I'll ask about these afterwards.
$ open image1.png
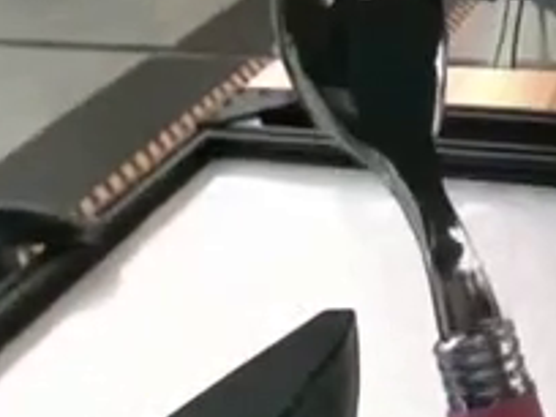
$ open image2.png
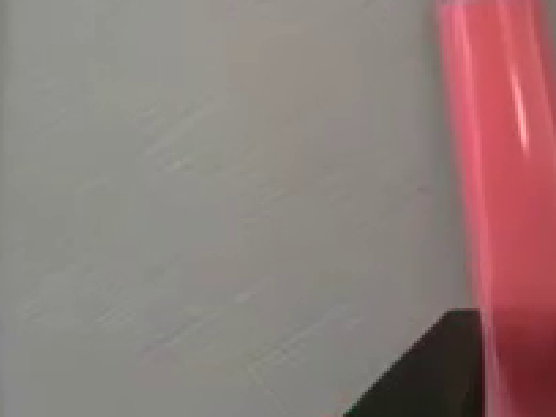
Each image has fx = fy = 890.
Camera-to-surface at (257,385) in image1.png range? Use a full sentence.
The camera is separated from the surface at (257,385) in image1.png by 84 mm.
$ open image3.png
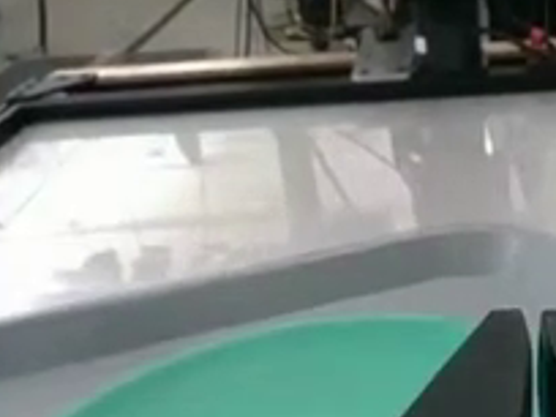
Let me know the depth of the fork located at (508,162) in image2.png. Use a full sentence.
The depth of the fork located at (508,162) in image2.png is 111 mm.
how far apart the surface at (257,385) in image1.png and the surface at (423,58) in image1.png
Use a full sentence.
The real-world distance between the surface at (257,385) in image1.png and the surface at (423,58) in image1.png is approximately 52 mm.
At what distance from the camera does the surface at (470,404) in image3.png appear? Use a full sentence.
The surface at (470,404) in image3.png appears at a camera distance of 76 mm.
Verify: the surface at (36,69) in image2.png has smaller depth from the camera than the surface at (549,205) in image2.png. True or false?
false
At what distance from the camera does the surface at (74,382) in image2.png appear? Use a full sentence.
From where the picture was taken, the surface at (74,382) in image2.png is about 136 mm away.
